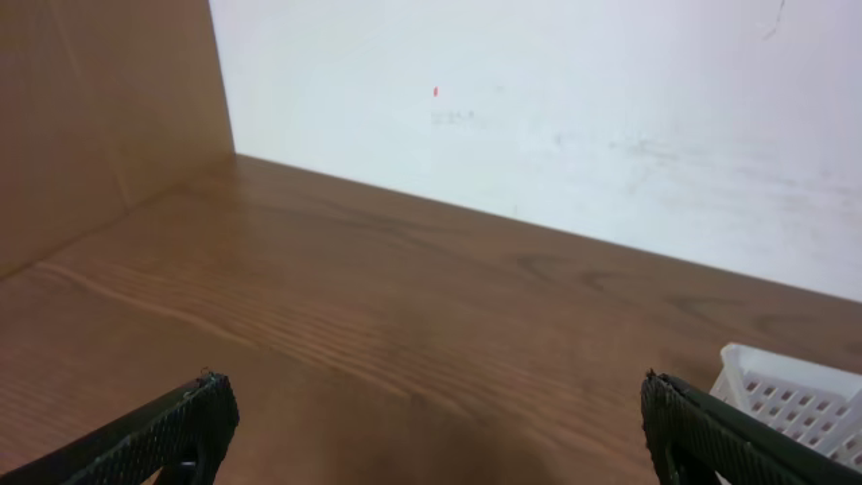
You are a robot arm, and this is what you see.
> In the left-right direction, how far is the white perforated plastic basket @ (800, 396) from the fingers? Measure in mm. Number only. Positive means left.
-301
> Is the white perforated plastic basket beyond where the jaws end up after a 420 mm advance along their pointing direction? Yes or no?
no
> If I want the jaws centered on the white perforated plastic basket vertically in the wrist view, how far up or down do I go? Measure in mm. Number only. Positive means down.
197
